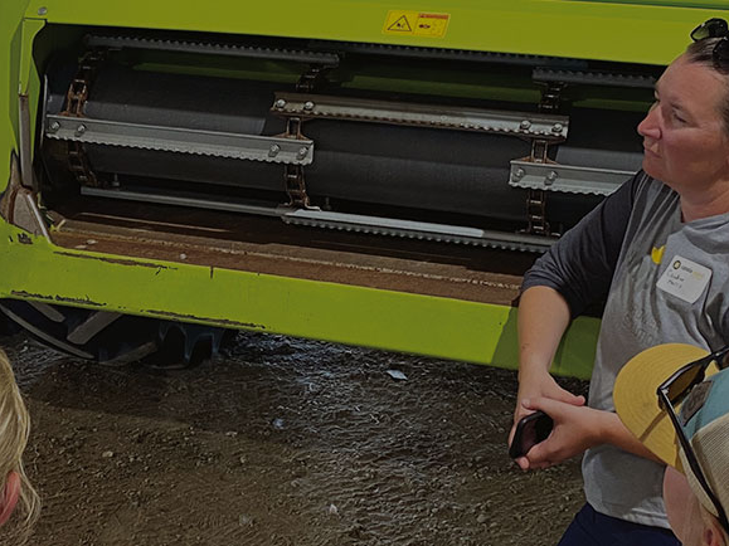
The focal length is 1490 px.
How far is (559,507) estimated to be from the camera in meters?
3.20

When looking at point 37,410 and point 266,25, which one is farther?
point 37,410

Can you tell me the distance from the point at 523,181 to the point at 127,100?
818 mm

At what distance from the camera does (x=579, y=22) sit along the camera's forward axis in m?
2.53

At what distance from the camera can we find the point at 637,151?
8.69 ft

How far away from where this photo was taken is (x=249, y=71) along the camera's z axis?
2.99 m

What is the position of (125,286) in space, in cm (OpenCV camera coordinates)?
(-44, 2, 277)

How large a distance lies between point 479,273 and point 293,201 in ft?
1.32

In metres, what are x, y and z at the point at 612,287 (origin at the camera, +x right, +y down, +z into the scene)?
(0.36, 0.02, 2.14)

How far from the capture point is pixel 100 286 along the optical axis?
9.14ft

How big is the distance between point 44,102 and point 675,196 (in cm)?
134

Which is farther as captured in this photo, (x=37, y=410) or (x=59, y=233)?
(x=37, y=410)

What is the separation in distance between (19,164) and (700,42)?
139 cm

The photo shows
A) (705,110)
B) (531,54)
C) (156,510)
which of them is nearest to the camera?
(705,110)

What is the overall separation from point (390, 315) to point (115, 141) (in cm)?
65

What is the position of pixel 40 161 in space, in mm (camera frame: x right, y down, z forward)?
(-632, -218, 2929)

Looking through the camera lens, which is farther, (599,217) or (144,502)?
(144,502)

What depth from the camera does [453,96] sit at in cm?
283

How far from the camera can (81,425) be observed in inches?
139

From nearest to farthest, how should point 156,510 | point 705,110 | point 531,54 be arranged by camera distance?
1. point 705,110
2. point 531,54
3. point 156,510

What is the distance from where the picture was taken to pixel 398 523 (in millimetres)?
3128

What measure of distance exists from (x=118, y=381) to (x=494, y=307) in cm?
151

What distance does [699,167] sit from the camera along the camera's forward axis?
6.50ft
